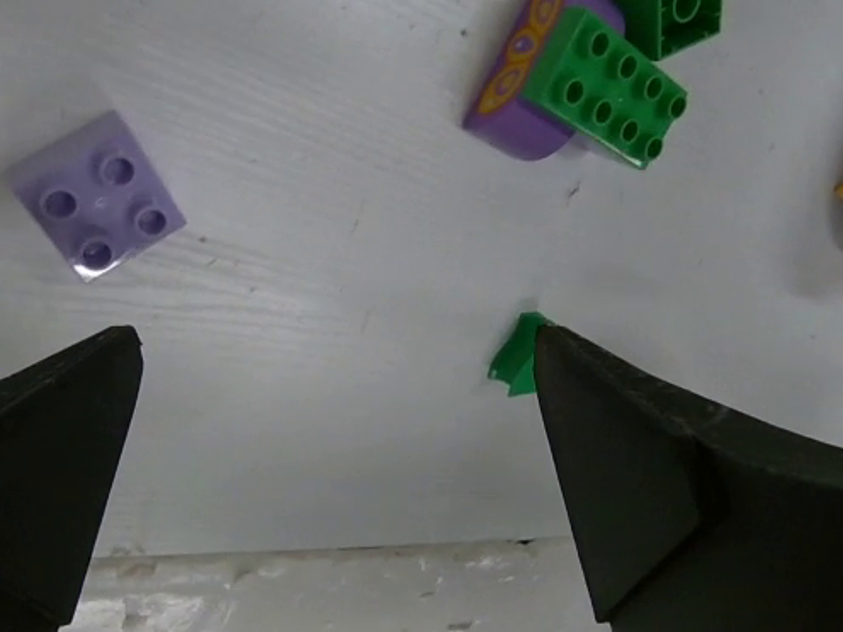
Suppose a tracker confused the two and placed the lilac brick at (90, 189) at the green brick at (588, 79)'s location. In the image, is its error toward the right or left? Right.
After a 90-degree counterclockwise rotation of the image, is the green brick at (588, 79) positioned below or above the lilac brick at (90, 189)? Above.
